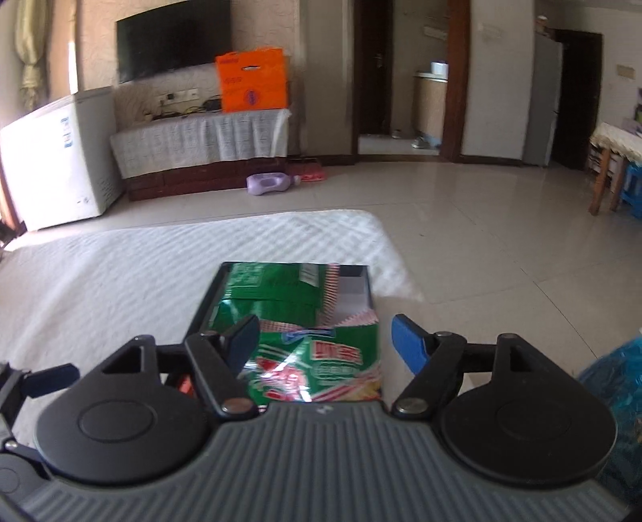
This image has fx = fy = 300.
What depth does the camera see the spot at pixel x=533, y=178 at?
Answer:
It's roughly 221.9 cm from the lens.
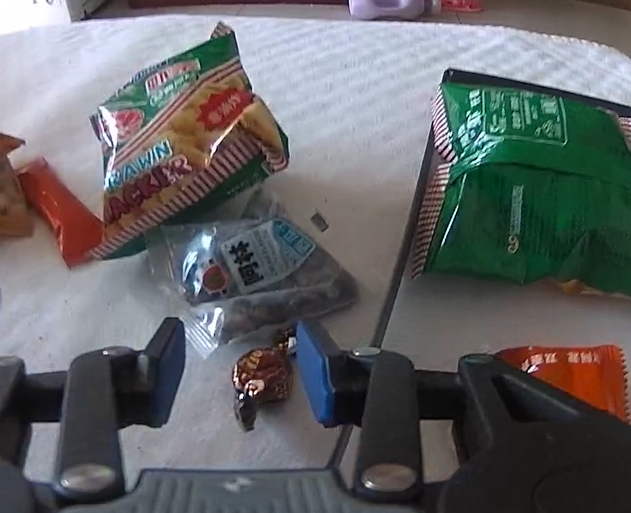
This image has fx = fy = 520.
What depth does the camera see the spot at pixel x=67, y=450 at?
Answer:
It's roughly 6.0 cm from the lens.
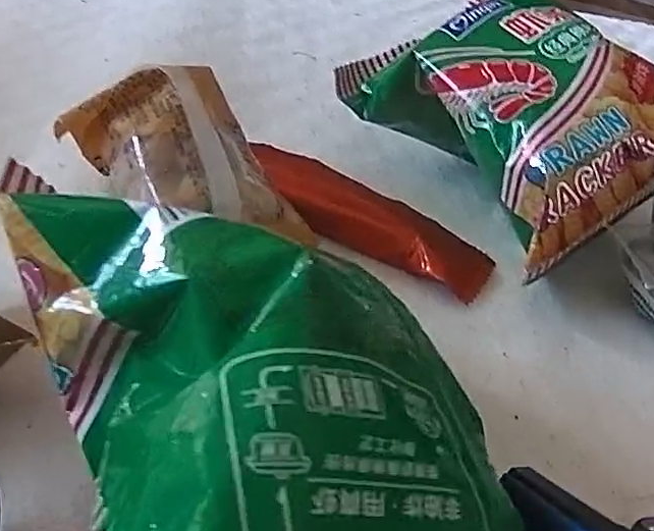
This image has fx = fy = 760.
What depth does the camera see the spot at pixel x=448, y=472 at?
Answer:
It's roughly 11.1 cm from the lens.
